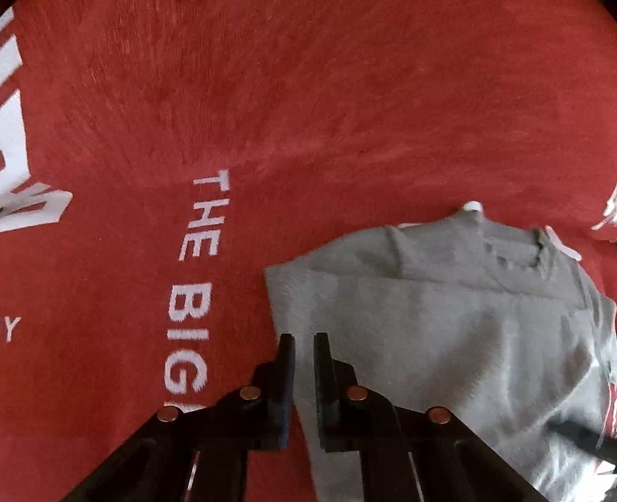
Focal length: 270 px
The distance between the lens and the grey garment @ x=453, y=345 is 15 cm.
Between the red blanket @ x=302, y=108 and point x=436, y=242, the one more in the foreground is the red blanket @ x=302, y=108.
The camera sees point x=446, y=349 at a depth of 15 cm.
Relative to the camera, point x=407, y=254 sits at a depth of 18 cm.
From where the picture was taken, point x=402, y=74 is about 12 cm away.
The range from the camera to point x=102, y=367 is 14 cm.
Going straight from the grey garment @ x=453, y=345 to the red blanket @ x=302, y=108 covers 18 cm.
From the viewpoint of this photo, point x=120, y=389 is 14 cm away.
